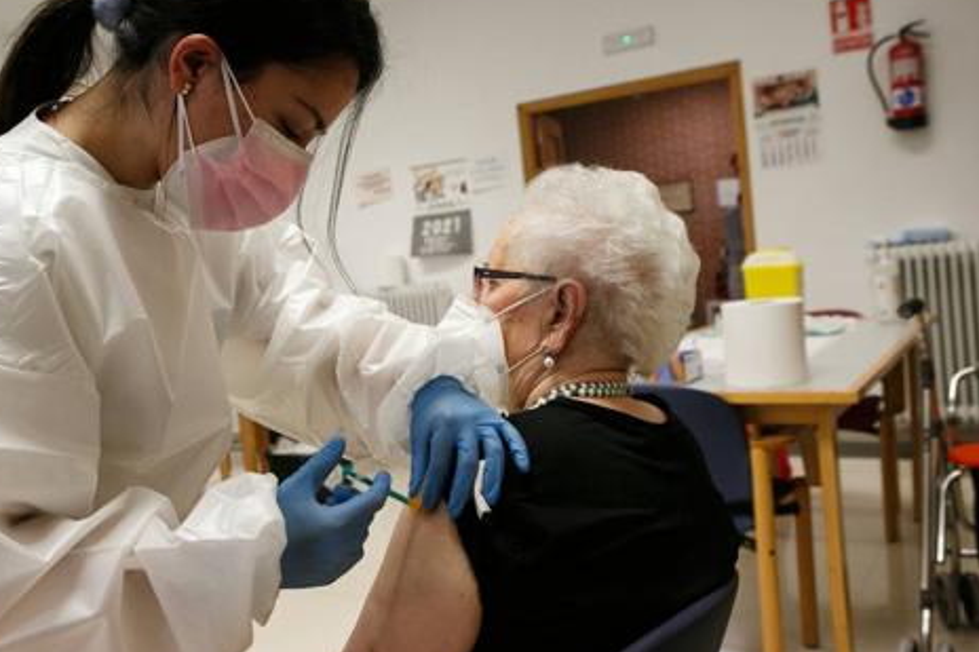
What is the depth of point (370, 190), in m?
5.76
